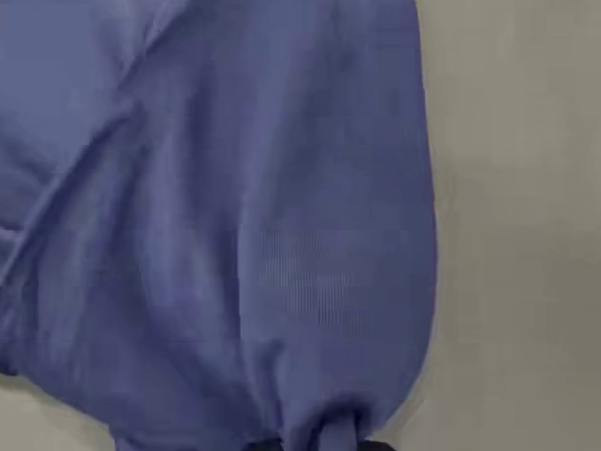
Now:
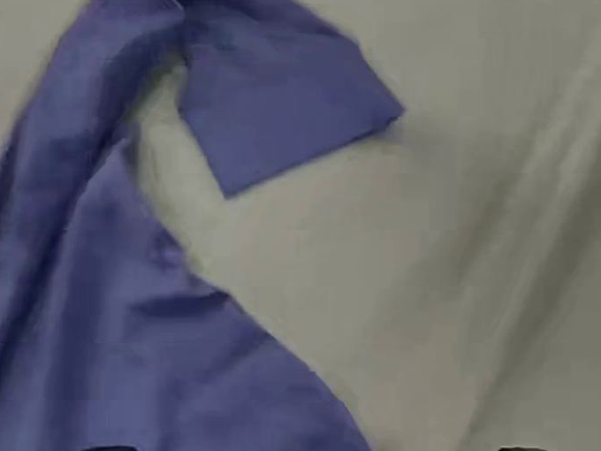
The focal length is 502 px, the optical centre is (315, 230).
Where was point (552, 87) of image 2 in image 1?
out of view
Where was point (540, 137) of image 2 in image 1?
out of view
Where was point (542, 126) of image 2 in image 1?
out of view
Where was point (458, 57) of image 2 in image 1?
out of view
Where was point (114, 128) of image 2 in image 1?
out of view
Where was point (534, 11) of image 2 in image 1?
out of view
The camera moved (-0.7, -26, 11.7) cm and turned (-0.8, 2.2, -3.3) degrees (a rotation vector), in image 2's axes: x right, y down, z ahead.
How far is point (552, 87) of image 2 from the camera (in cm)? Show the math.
Same point in image 1: out of view, so can't triangulate
Depth ≈ 23.3 cm
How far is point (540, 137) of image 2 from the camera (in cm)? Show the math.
Same point in image 1: out of view, so can't triangulate
Depth ≈ 21.6 cm
